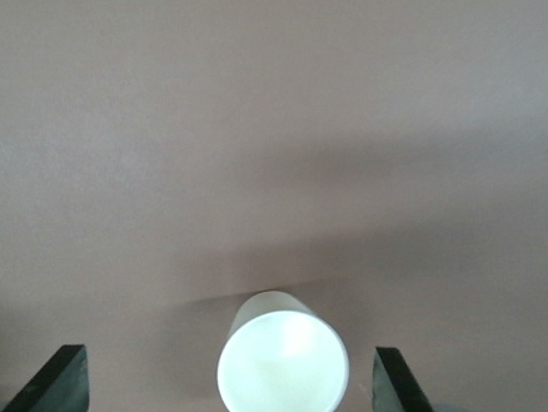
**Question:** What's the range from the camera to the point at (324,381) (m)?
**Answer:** Around 0.311 meters.

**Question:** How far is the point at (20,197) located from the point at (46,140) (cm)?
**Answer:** Around 4.5 centimeters.

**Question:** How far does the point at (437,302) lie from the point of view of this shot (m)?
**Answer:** Around 0.384 meters.

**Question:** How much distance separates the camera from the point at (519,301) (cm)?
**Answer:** Around 39.0 centimeters.

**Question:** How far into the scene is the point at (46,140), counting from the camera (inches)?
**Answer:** Around 13.5 inches.

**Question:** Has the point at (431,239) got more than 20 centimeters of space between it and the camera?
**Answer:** Yes.

